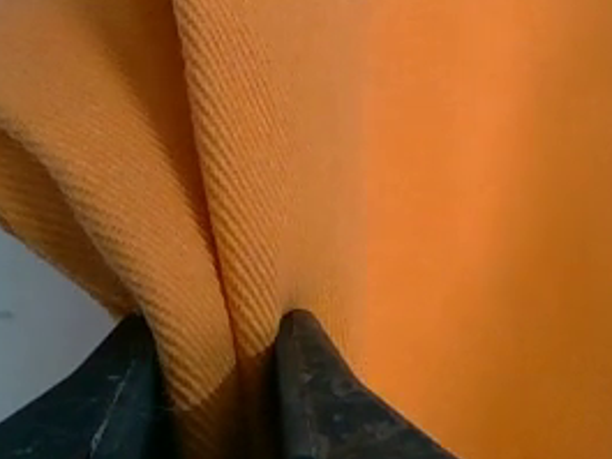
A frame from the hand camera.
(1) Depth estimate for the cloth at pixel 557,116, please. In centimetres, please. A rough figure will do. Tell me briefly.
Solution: I'd estimate 33 centimetres.
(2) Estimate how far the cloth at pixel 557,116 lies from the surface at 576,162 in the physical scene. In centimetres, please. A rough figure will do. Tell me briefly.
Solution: My estimate is 2 centimetres.
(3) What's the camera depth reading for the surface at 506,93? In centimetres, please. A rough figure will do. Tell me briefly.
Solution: It's about 32 centimetres away.
